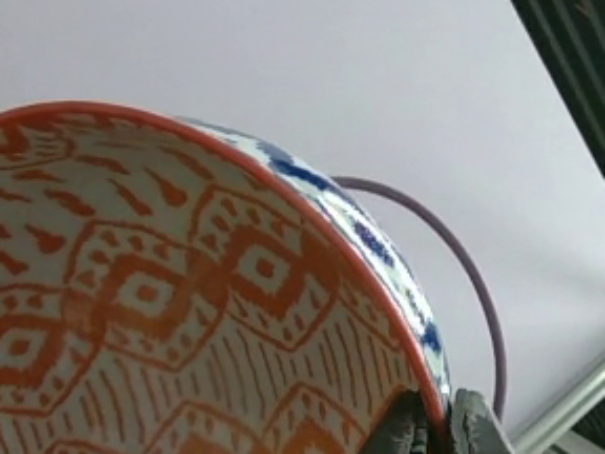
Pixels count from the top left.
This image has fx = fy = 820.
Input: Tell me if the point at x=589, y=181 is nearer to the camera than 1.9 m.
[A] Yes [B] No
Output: A
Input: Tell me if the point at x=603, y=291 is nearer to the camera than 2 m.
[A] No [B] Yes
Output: B
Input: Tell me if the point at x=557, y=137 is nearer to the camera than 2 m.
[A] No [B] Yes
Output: B
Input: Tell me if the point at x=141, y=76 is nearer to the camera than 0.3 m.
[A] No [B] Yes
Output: A
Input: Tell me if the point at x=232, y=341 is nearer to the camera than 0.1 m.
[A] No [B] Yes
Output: A
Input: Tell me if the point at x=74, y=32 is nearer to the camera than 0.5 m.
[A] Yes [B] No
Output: B
